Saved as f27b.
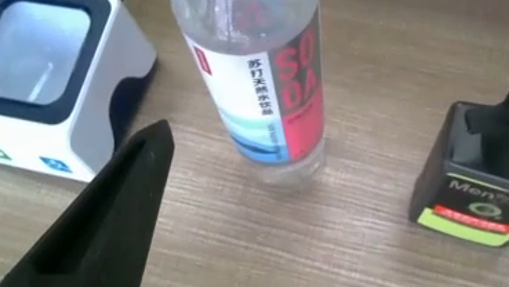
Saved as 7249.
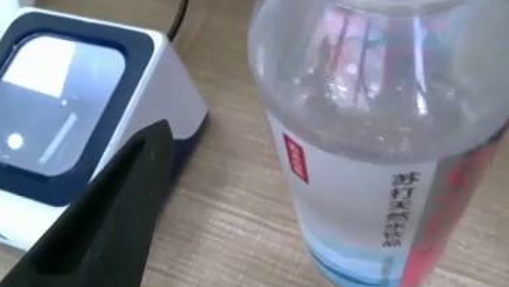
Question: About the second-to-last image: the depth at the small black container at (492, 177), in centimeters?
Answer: 18.3 cm

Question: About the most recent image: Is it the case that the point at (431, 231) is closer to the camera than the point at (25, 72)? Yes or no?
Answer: yes

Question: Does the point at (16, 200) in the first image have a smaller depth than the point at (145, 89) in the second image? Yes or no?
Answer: no

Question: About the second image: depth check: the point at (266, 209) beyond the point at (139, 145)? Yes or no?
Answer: yes

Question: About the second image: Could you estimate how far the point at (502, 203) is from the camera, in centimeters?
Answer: 21.9 cm

